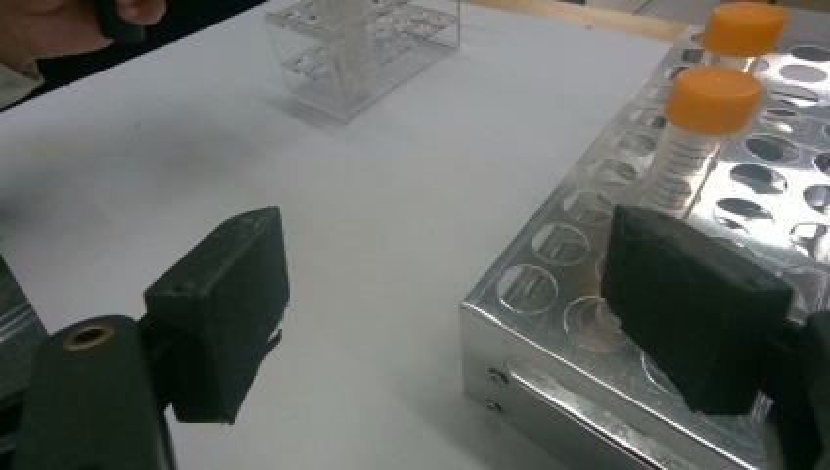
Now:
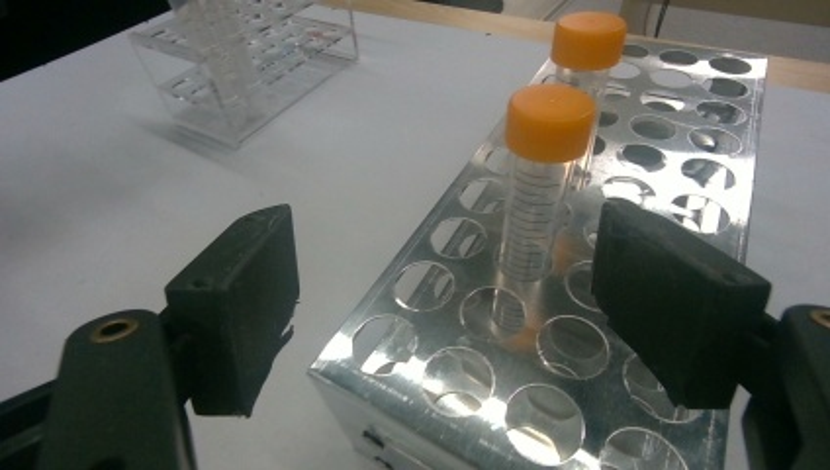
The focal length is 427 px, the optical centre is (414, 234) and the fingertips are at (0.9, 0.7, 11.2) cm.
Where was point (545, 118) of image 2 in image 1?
[710, 93]
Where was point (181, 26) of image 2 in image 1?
[306, 8]
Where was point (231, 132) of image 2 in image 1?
[344, 107]
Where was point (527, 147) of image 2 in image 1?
[688, 120]
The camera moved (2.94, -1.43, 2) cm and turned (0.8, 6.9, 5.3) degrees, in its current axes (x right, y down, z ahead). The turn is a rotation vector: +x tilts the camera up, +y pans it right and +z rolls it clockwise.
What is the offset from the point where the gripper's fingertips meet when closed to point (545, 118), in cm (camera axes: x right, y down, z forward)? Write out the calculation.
In image 1: (710, 93)
Lens distortion: small
With the camera's turn undone = (710, 93) rotated by (-0.8, -6.9, -5.3) degrees = (626, 87)
Disparity in x = 626 - 545 = 81 px
Pixels from centre = 626 - 414 = 212 px
Depth = (focal length × move right - pixels from centre × move ahead) / disparity = (427 × 2.94 - 212 × 2) / 81 = (1255.38 - 424) / 81 = 831.38 / 81 = 10.3 cm
Right of the camera = (x - centre x) × depth / focal length = (545 - 414) × 10.3 / 427 = 3.2 cm
Down from the camera = (y - centre y) × depth / focal length = (118 - 234) × 10.3 / 427 = -2.8 cm
From the fingertips = (right, down, depth) - fingertips = (3.2, -2.8, 10.3) - (0.9, 0.7, 11.2) = (2.3, -3.5, -0.9) cm
Between the fingers? no
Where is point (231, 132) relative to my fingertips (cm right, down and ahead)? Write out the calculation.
In image 1: (344, 107)
Lens distortion: small
With the camera's turn undone = (344, 107) rotated by (-0.8, -6.9, -5.3) degrees = (279, 119)
Disparity in x = 279 - 231 = 48 px
Pixels from centre = 279 - 414 = -135 px
Depth = (focal length × move right - pixels from centre × move ahead) / disparity = (427 × 2.94 - (-135) × 2) / 48 = (1255.38 - (-270)) / 48 = 1525.38 / 48 = 31.8 cm
Right of the camera = (x - centre x) × depth / focal length = (231 - 414) × 31.8 / 427 = -13.6 cm
Down from the camera = (y - centre y) × depth / focal length = (132 - 234) × 31.8 / 427 = -7.6 cm
From the fingertips = (right, down, depth) - fingertips = (-13.6, -7.6, 31.8) - (0.9, 0.7, 11.2) = (-14.5, -8.3, 20.6) cm
Between the fingers? no
